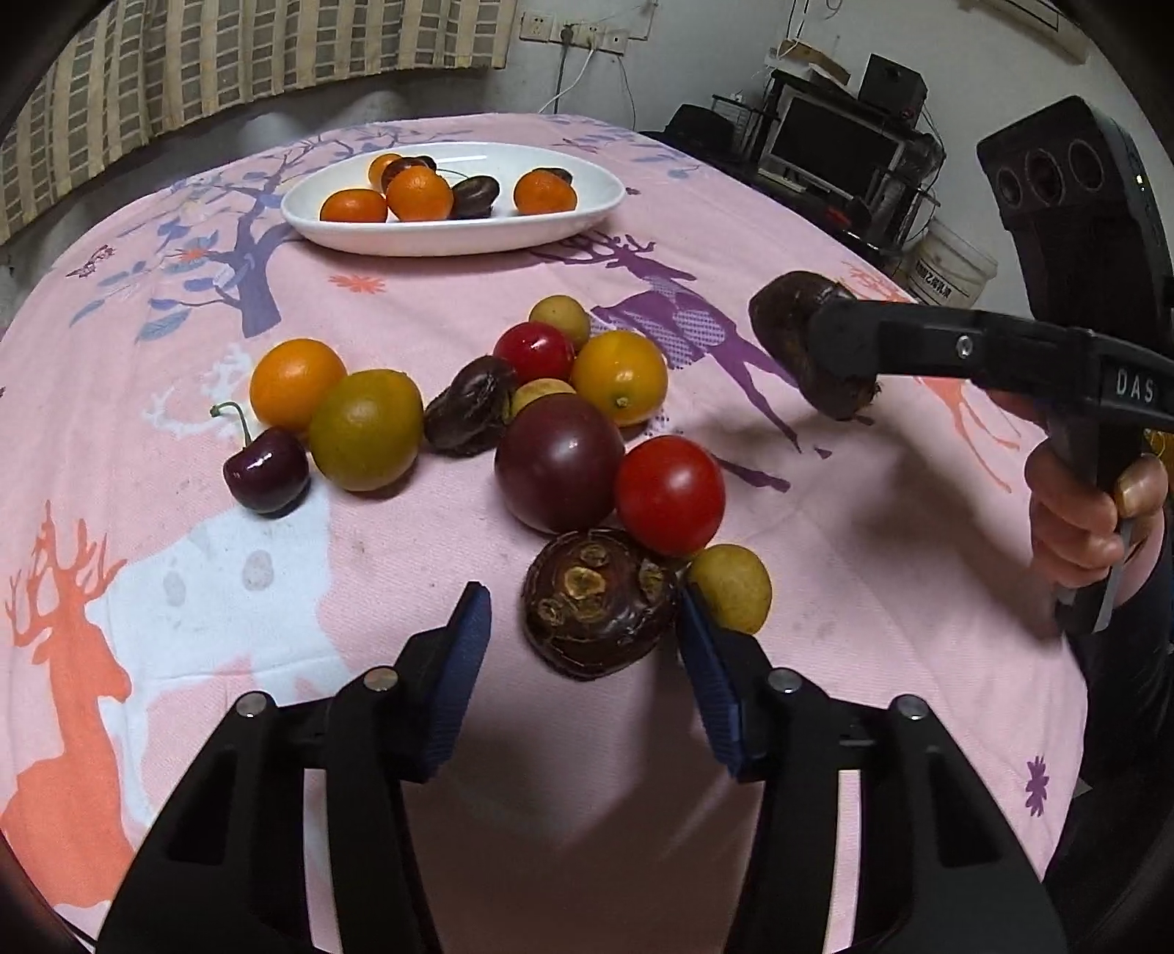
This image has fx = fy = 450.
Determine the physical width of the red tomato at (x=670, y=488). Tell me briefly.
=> Somewhere near 2.8 cm.
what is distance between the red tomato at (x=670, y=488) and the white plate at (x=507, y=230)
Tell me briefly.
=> ~18.2 cm
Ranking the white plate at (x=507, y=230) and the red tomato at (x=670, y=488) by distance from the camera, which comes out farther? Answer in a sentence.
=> The farther one is the white plate.
